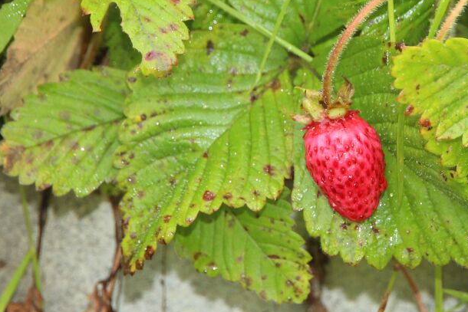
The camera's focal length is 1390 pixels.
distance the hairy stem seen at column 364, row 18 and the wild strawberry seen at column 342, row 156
Measured point to point, the hairy stem seen at column 364, row 18 and the wild strawberry seen at column 342, row 156 are 2.1 cm apart.
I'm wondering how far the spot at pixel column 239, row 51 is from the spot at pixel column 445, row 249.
The straight-line distance between the spot at pixel column 445, row 249 and the spot at pixel column 239, row 51 is 4.6 cm.
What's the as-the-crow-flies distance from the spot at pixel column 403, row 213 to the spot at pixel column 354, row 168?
The segment joining the spot at pixel column 403, row 213 and the spot at pixel column 354, row 168 has a length of 2.0 cm.
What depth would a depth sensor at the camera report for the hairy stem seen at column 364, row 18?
Seen from the camera, the hairy stem seen at column 364, row 18 lies at a depth of 20.1 cm.
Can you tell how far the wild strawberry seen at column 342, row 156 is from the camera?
Along the camera's viewing axis, the wild strawberry seen at column 342, row 156 is 19.6 cm out.
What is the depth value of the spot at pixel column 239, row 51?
The distance between the camera and the spot at pixel column 239, row 51 comes out to 22.2 cm.
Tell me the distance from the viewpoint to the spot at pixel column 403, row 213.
Along the camera's viewing axis, the spot at pixel column 403, row 213 is 21.4 cm out.
